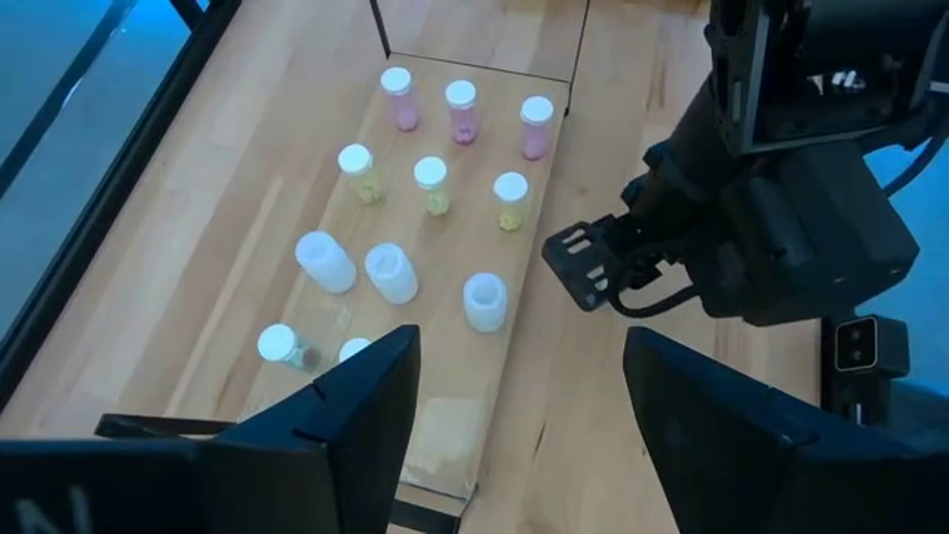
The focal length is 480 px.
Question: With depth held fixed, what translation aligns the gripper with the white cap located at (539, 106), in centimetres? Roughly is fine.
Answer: 4 centimetres right, then 5 centimetres up

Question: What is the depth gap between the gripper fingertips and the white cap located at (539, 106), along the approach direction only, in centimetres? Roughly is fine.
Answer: About 34 centimetres

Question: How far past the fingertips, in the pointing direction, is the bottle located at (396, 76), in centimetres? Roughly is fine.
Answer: About 36 centimetres

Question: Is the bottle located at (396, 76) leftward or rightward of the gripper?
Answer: Left

